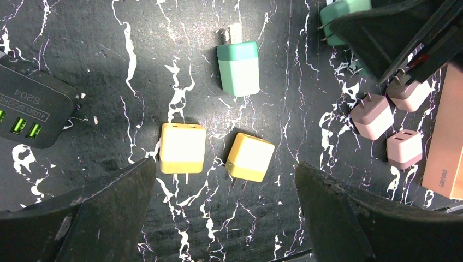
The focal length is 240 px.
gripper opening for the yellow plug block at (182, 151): 0.042 m
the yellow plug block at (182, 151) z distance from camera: 0.222 m
